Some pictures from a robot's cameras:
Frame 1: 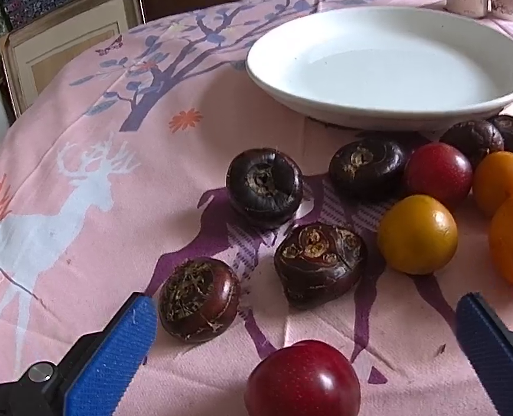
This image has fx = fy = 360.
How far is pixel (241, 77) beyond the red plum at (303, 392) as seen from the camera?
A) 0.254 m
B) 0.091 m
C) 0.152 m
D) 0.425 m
A)
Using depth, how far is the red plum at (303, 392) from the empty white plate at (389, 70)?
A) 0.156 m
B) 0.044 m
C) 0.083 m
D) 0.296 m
D)
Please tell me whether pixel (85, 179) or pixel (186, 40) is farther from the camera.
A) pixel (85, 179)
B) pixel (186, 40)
B)
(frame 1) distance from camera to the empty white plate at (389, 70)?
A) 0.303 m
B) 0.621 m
A)
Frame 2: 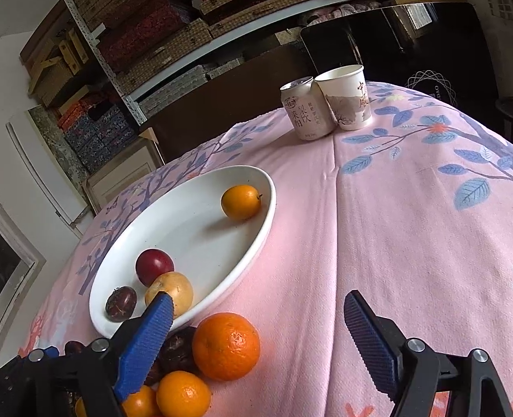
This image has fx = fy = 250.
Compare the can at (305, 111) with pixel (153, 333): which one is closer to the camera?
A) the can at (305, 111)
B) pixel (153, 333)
B)
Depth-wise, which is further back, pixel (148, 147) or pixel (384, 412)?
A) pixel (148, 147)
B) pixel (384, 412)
A)
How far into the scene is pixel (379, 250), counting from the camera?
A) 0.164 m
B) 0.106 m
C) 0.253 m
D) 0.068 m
A)
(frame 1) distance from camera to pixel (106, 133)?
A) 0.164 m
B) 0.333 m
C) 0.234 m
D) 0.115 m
B)
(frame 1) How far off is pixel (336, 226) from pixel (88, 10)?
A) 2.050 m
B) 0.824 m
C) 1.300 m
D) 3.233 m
C)
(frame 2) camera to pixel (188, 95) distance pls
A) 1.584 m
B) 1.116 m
B)
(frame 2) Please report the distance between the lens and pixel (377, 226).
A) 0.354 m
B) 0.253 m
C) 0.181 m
C)
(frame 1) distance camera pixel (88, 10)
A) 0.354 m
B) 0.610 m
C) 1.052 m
C)
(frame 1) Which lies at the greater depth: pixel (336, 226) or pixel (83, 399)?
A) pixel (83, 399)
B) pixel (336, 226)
B)
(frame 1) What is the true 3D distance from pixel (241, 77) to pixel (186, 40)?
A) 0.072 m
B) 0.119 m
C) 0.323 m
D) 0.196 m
D)
